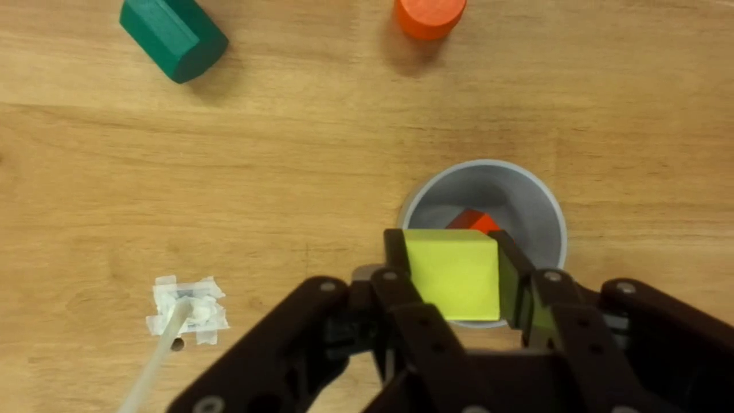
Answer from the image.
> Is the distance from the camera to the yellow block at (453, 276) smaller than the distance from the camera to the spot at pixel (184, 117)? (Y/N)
Y
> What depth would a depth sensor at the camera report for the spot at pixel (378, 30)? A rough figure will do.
254 mm
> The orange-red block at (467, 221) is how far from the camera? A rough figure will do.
248 mm
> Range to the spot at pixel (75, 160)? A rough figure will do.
250 mm
